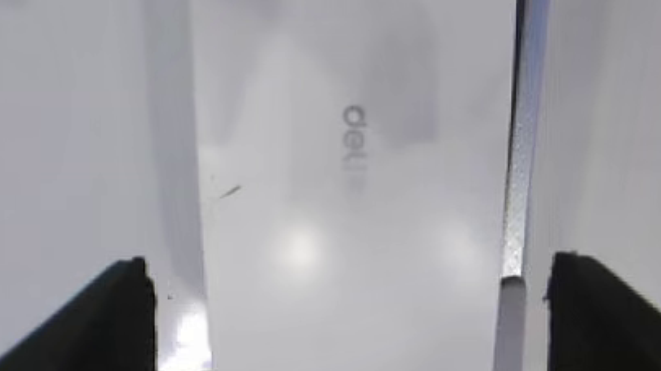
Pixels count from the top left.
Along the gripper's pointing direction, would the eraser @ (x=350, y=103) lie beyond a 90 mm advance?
no
